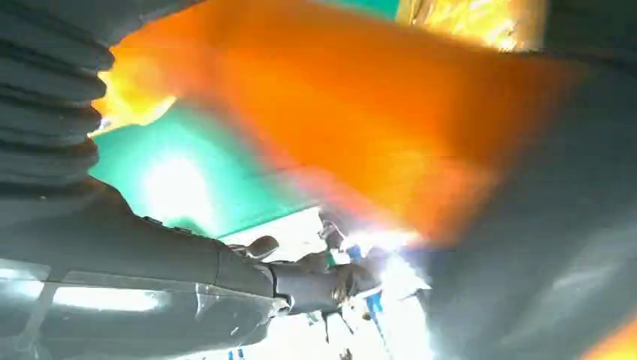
Taking depth into account, point (x=186, y=201) and point (x=241, y=224) are 20.5cm apart.
The range from the camera to point (x=261, y=207) is 69.7cm.
The z-distance from the camera to point (x=186, y=201) is 56.1cm.
The Euclidean distance from point (x=182, y=191) to point (x=261, y=207) measures 19.7cm.
Point (x=182, y=191) appears at a camera distance of 53.1cm.
The distance between the camera and point (x=241, y=224) comes out to 74.9cm.
